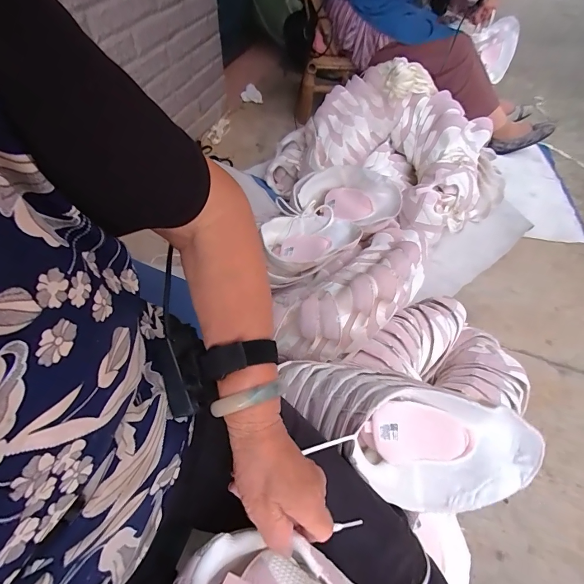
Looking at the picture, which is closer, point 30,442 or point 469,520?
point 30,442

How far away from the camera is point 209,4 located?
3.497ft

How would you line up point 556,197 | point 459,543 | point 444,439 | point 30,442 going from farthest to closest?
point 556,197, point 459,543, point 444,439, point 30,442

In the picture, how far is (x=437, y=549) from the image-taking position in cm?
56.3

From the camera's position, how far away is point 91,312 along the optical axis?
212 millimetres

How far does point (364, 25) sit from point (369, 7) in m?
0.049

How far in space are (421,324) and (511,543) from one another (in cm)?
41.5

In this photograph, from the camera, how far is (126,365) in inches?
9.47

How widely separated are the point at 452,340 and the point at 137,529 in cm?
65.9

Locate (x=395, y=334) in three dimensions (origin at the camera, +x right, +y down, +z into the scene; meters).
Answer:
(0.201, 0.082, 0.699)

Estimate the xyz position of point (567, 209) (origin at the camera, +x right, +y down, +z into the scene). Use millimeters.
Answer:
(928, -278, 1217)

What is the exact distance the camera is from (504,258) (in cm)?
104.3

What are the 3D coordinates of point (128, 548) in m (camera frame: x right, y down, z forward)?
(-0.127, 0.199, 0.280)

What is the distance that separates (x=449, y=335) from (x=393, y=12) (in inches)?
39.23

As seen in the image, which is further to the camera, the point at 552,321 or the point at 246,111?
the point at 246,111

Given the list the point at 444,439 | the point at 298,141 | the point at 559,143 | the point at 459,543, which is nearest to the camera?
the point at 444,439

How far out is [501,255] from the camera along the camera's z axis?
1.048m

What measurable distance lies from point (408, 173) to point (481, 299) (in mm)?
424

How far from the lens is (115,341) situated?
0.752 ft

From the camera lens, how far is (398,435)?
454 millimetres

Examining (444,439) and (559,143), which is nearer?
(444,439)

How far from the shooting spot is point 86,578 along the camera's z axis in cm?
24.6

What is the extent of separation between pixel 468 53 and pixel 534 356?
1.004 meters
